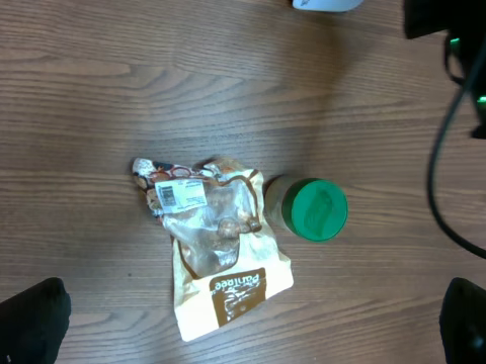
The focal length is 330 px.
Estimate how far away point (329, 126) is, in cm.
42.8
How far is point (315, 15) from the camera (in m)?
0.410
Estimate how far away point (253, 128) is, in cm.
40.4
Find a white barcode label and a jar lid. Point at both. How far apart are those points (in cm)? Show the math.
White barcode label: pixel (181, 193), depth ≈ 34.6 cm
Jar lid: pixel (314, 203), depth ≈ 34.1 cm
Gap across the image ≈ 13.8 cm
Depth gap = 34.6 − 34.1 = 0.5 cm
Straight-line distance = √(gap across the image² + depth gap²) = √(13.8² + 0.5²) = 13.8 cm
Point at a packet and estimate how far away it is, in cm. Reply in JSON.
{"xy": [231, 266], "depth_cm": 37.0}
